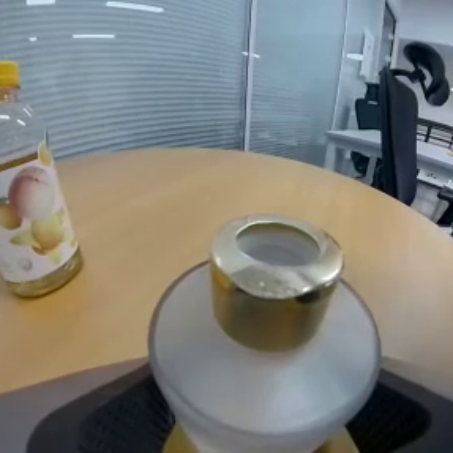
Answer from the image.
1. Measure the width of the gold cap @ [254, 288] from the image. I need it in inches. Roughly is fine.
1 inch
2. what depth is the gold cap @ [254, 288] at
I need it in inches. Roughly is fine.
2 inches
